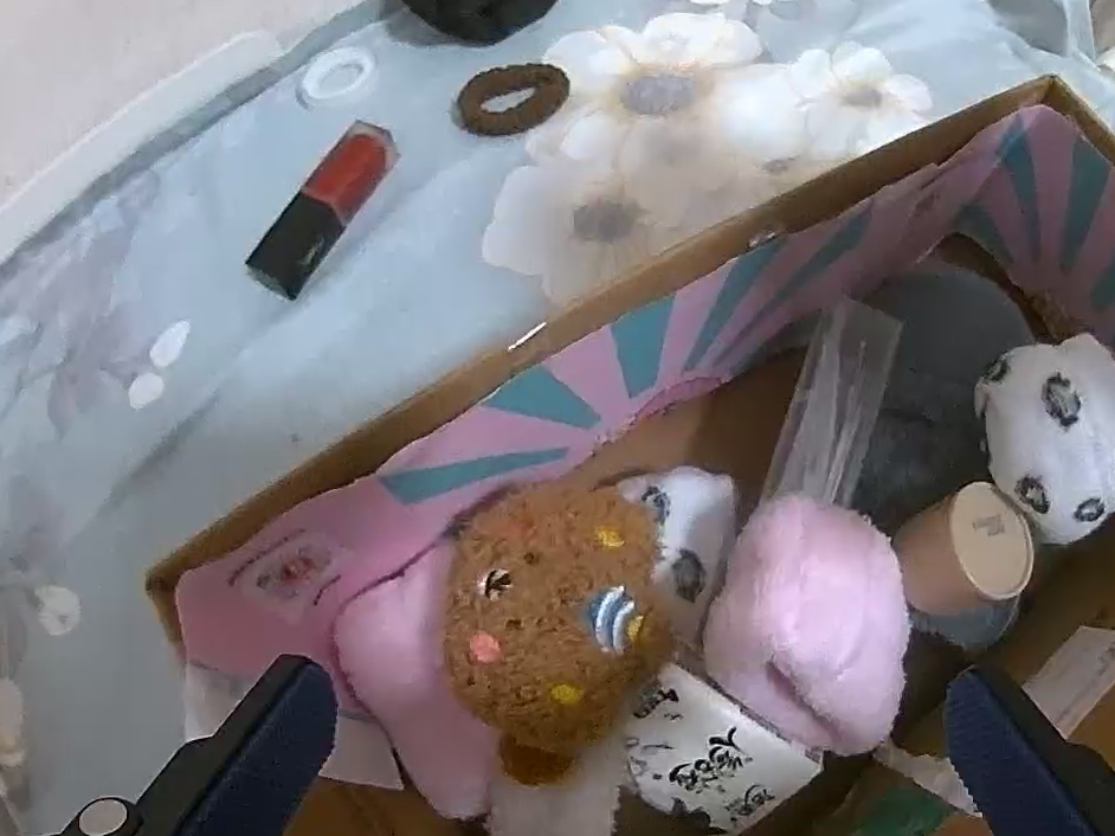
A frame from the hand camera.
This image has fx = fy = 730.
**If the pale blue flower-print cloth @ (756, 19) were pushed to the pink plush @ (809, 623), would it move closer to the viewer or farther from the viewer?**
Closer

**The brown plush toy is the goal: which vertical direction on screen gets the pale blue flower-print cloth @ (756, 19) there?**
Down

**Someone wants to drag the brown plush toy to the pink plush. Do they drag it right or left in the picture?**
Right

